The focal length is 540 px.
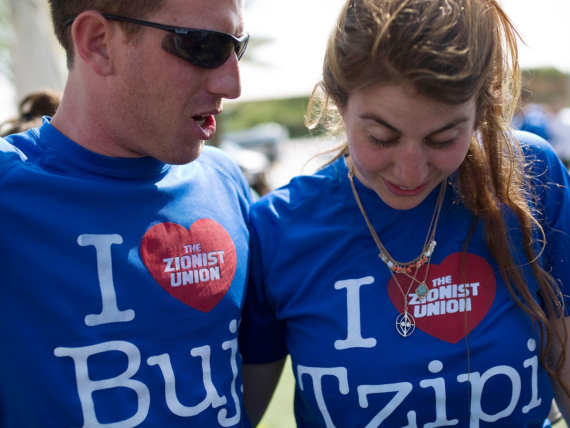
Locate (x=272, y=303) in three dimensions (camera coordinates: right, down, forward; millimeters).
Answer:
(-38, 281, 1697)

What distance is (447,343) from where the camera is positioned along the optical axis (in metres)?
1.49

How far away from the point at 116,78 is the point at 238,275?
0.67m

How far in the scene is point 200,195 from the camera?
1.66 meters

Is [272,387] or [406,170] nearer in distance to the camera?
[406,170]

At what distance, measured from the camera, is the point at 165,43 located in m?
1.44

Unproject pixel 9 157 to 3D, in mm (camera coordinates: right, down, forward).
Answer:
(-710, -146, 1366)

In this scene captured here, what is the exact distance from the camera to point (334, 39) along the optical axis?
1.50 metres

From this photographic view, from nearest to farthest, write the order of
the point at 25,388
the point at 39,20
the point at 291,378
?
the point at 25,388, the point at 291,378, the point at 39,20

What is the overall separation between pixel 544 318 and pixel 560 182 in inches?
16.2

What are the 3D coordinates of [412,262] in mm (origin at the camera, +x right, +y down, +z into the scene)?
(375, 142, 1586)

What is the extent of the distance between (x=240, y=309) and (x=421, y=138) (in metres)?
0.72

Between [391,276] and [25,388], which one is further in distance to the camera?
[391,276]

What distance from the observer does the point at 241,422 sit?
1.60m

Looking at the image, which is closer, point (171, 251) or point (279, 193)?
point (171, 251)

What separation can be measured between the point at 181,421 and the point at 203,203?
0.62m

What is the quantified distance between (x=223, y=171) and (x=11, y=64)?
24071 millimetres

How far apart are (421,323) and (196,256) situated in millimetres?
663

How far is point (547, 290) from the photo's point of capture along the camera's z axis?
1.53 meters

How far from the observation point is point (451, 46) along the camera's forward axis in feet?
4.28

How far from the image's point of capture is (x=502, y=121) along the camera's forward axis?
5.15 feet

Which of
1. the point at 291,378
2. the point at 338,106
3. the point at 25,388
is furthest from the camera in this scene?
the point at 291,378

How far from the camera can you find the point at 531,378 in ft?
4.93
